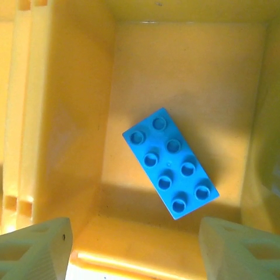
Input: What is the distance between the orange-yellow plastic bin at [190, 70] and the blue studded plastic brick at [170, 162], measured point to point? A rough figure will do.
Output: approx 6 cm
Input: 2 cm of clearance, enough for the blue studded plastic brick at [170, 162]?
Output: No
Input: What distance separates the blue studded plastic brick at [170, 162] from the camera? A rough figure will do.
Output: Estimated at 14 cm.
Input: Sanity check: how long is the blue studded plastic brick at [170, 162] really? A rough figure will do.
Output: Probably 6 cm.
